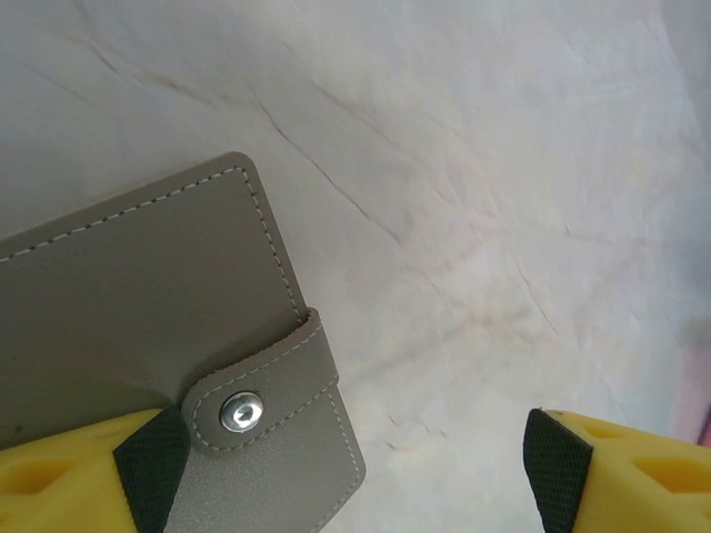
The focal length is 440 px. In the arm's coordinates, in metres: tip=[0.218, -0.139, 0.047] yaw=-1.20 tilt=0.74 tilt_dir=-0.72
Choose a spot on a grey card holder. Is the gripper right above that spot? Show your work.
Grey card holder: at (122, 300)
Where the gripper would land: (299, 400)
Error right in the image ~ -0.037 m
Error up in the image ~ 0.029 m
Image right, in the arm's axes = (cos(yaw), sin(yaw)) = (cos(-1.20), sin(-1.20)) = (0.362, -0.932)
Image up, in the arm's axes = (-sin(yaw), cos(yaw)) = (0.932, 0.362)
Move = error right * image right + error up * image up = -0.037 * (0.362, -0.932) + 0.029 * (0.932, 0.362) = (0.014, 0.045) m
Goal = tip + move = (0.218, -0.139) + (0.014, 0.045) = (0.232, -0.094) m
Length of the move = sqrt(0.014**2 + 0.045**2) = 0.047 m
Lined up (within 0.02 m)? 0.047 >= 0.02, so no
